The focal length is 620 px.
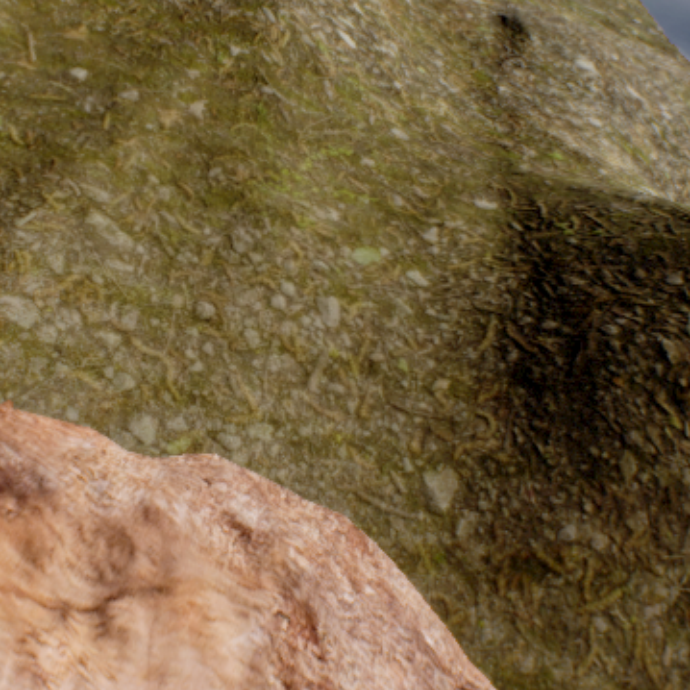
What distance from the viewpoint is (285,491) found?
2022cm

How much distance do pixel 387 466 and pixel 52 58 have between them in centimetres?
2366

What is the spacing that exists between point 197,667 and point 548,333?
17613 millimetres

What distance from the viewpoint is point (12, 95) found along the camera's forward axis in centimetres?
2419

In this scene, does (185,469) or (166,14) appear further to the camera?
(166,14)

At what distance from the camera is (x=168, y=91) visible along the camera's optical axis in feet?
90.8

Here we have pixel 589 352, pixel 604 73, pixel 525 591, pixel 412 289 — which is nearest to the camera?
pixel 525 591

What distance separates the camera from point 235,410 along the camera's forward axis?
20846mm

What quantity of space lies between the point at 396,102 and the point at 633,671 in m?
29.6

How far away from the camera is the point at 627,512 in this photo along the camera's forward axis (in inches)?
901

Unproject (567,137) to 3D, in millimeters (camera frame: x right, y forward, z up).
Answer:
(14472, 42454, 14029)

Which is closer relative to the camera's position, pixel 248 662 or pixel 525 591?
pixel 248 662

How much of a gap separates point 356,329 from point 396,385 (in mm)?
2643

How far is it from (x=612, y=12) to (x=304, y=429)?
2959 inches

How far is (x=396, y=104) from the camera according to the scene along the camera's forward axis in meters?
36.9

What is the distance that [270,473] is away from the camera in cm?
2039

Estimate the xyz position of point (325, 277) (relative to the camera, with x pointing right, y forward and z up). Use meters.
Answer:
(-0.92, 25.44, 2.87)

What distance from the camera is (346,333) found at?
24453 millimetres

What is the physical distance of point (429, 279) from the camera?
90.5 feet

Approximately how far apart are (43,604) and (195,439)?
20.7 feet

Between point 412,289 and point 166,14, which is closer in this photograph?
point 412,289

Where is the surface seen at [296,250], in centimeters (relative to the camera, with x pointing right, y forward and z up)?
(-212, 2549, 402)

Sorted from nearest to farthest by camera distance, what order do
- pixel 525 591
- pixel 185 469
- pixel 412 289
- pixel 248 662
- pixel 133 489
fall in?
1. pixel 248 662
2. pixel 133 489
3. pixel 185 469
4. pixel 525 591
5. pixel 412 289
